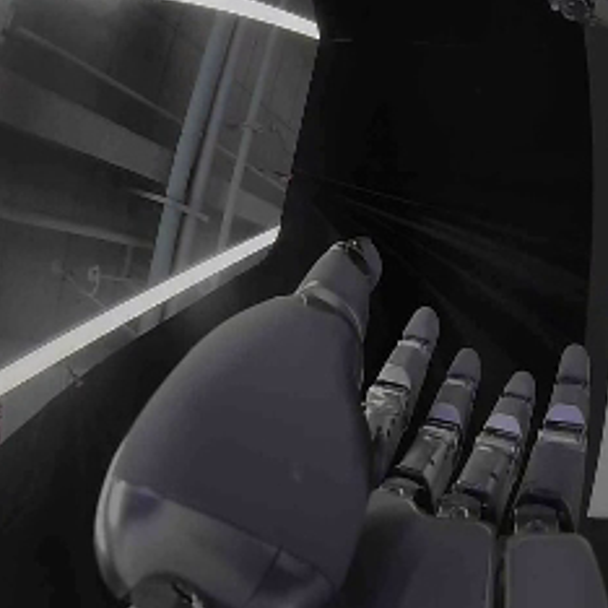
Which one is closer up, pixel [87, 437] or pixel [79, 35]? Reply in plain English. Between pixel [87, 437] and pixel [79, 35], the one more in the foreground is pixel [87, 437].
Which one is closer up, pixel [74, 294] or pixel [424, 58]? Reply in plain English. Between pixel [74, 294] and pixel [424, 58], the one more in the foreground is pixel [424, 58].
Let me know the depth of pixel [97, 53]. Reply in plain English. Pixel [97, 53] is at a depth of 1.88 m.
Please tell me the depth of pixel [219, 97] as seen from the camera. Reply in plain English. Pixel [219, 97] lies at roughly 2.15 m from the camera.
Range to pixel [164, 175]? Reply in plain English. The image puts pixel [164, 175] at a depth of 2.22 m.
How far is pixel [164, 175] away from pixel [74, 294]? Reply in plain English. Taking depth into account, pixel [164, 175] and pixel [74, 294] are 1.00 m apart.
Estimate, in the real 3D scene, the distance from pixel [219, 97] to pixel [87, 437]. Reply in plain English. Between pixel [219, 97] and pixel [87, 437], the distance is 1.95 m.
